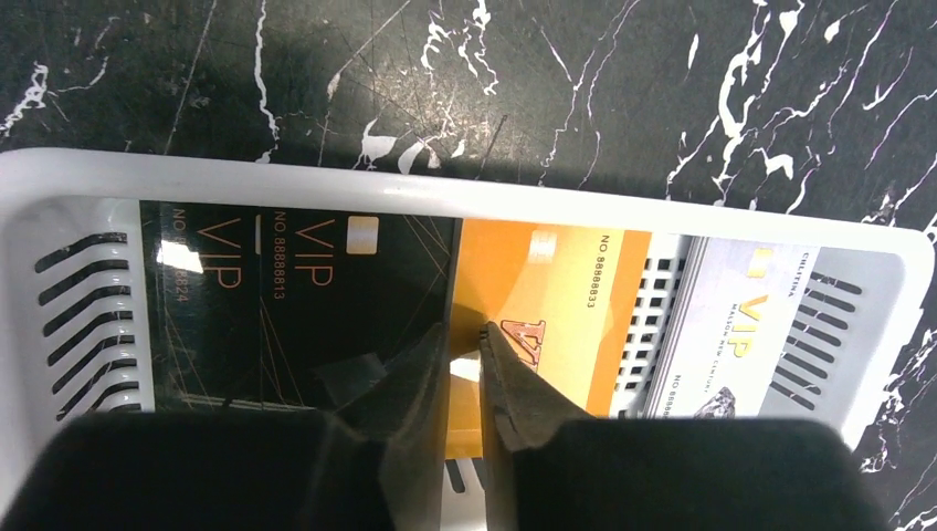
From the camera's view, which side of the orange-gold card at pixel [548, 277] should I push, left or right, to slide it away from the whitish VIP card at pixel [720, 354]?
Answer:
right
Taking x as the pixel column, increasing rightward, which object would argmin over x return: the orange-gold card at pixel [548, 277] or the whitish VIP card at pixel [720, 354]?
Answer:
the orange-gold card
Which half of a non-mirrored copy of this photo contains the part of the white basket at pixel [73, 190], right or left?
Answer:
left
